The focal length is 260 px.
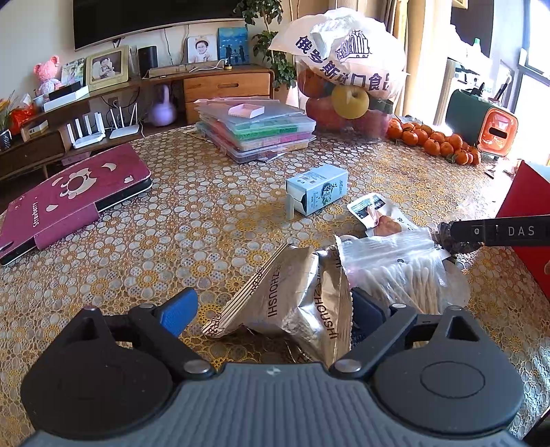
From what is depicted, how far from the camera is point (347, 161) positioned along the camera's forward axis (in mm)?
375

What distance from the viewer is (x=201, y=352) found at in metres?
0.155

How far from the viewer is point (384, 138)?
46.4cm

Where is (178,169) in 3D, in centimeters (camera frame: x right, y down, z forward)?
(-13.3, -8.3, 33.9)

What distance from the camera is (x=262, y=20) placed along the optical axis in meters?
1.218

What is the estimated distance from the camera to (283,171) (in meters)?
0.340

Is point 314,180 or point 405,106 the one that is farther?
point 405,106

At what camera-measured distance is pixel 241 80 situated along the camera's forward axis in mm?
1291

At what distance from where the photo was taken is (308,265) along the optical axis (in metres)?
0.144

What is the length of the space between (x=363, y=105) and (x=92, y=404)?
47.6 centimetres

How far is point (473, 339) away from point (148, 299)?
208mm

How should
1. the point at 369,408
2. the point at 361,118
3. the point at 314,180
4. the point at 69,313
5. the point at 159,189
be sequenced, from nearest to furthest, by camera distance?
the point at 369,408 → the point at 69,313 → the point at 314,180 → the point at 159,189 → the point at 361,118

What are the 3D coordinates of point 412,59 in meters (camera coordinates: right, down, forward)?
(0.845, -1.023, 1.134)

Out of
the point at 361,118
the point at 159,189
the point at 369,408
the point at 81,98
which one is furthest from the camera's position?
the point at 81,98

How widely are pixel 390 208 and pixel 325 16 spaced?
1.090 feet

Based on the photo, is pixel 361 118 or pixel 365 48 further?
pixel 361 118

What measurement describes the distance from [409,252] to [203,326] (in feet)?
0.491

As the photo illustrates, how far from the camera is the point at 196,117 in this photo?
4.443 ft

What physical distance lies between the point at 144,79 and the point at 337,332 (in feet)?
5.426

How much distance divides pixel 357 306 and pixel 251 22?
1680 mm

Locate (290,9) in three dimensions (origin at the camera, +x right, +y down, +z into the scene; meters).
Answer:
(0.114, -1.356, 1.161)

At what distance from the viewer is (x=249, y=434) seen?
1.51 inches

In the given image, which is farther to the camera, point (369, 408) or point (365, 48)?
point (365, 48)
